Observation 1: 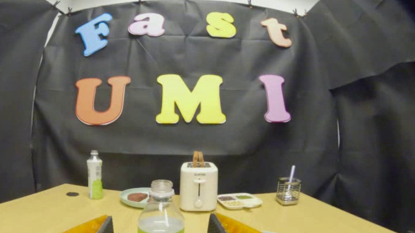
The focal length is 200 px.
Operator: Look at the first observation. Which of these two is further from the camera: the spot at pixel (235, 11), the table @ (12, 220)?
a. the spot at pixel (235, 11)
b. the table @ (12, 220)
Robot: a.
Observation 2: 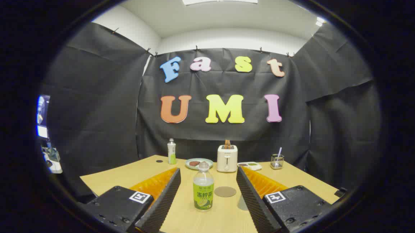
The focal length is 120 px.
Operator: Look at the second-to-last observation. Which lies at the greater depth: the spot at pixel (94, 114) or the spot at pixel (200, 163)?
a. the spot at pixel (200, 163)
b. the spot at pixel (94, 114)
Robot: b.
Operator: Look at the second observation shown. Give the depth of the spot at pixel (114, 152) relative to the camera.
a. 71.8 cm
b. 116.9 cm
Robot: a.
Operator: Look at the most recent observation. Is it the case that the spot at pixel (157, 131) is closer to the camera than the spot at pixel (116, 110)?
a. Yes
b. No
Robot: b.
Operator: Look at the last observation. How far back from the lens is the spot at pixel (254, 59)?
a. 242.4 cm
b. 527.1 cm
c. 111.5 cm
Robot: c.
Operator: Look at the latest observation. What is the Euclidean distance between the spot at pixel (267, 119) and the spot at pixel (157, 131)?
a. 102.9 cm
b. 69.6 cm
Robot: a.
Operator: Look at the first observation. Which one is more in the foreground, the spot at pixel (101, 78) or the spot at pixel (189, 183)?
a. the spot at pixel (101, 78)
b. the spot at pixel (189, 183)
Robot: b.
